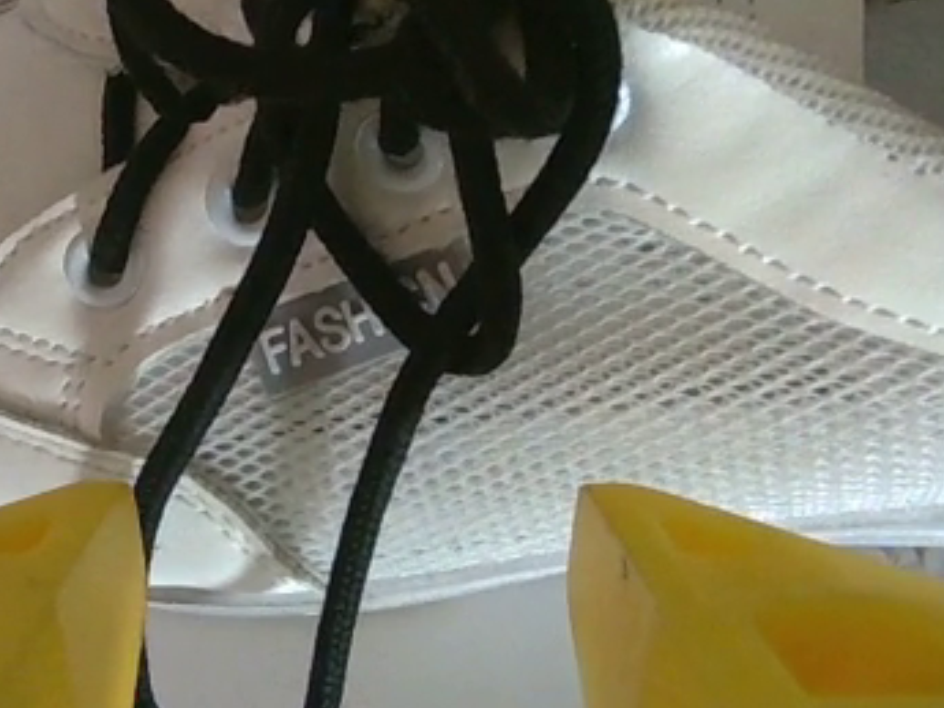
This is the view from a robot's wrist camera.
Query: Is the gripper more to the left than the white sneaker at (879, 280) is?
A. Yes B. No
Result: A
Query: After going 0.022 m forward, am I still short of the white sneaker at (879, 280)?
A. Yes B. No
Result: B
